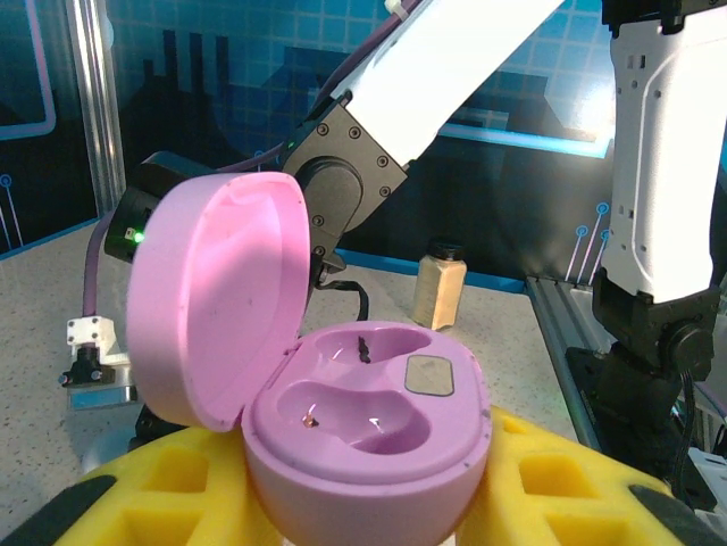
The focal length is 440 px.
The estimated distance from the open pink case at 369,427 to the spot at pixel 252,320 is 3 centimetres.
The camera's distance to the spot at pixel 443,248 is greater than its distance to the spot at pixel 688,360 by 15 centimetres.
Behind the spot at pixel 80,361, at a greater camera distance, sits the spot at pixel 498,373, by 21 centimetres.
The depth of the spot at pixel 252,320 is 8 centimetres.
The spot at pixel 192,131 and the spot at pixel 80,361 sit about 56 centimetres from each other.
